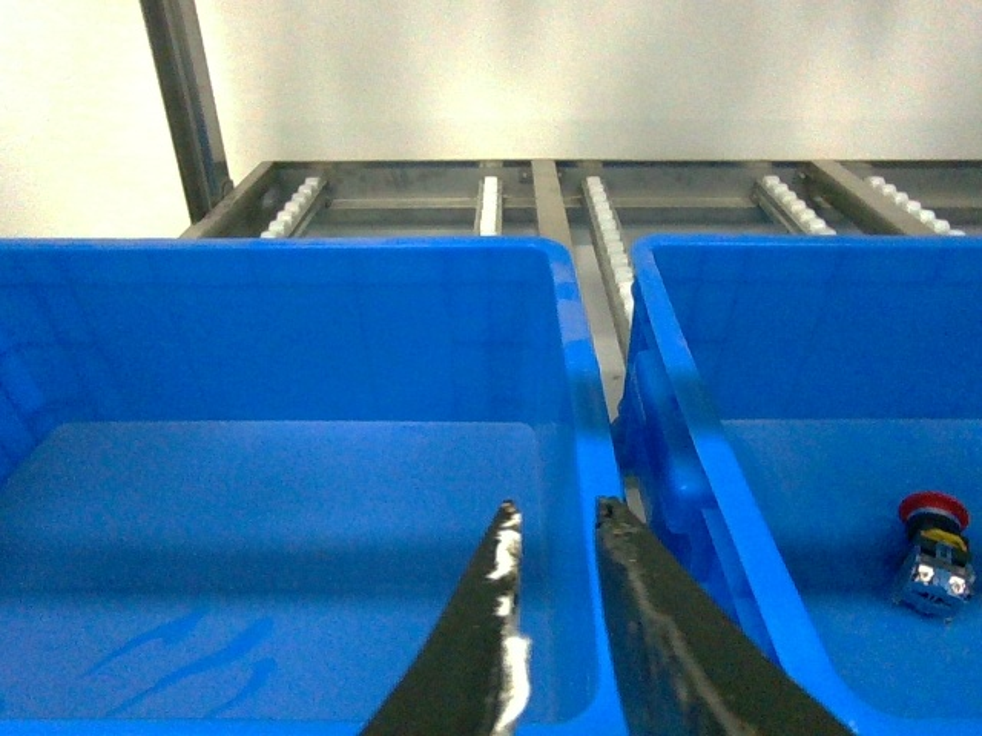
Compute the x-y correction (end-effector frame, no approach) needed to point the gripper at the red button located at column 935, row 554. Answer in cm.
right 24.8 cm / down 20.2 cm
